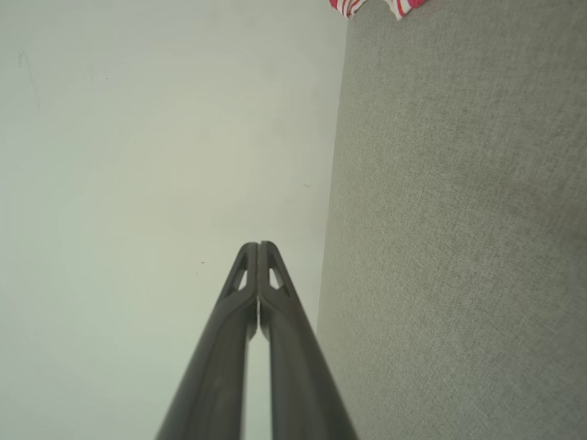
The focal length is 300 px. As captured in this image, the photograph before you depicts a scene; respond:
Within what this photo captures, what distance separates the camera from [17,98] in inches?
18.39

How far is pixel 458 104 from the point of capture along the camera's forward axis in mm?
186

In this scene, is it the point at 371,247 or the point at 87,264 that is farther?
the point at 87,264

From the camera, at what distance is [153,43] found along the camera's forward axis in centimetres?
51.2

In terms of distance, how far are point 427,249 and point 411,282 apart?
3.1 cm

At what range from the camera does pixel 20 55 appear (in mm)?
455

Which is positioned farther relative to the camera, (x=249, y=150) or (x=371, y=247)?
(x=249, y=150)

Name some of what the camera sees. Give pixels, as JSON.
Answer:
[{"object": "garment", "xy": [411, 4]}]

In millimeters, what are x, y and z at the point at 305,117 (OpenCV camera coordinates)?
(21, -192, 582)

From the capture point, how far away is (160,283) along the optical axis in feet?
1.946

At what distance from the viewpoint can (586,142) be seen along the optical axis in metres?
0.120

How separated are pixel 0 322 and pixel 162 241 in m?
0.386

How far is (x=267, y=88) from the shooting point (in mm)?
565

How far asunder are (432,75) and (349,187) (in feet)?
0.539

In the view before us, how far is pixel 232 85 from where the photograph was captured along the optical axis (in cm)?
55.3

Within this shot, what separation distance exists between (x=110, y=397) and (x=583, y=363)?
832 mm

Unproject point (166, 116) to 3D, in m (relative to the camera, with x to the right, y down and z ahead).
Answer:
(-0.230, -0.187, 0.535)

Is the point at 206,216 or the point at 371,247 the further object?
the point at 206,216
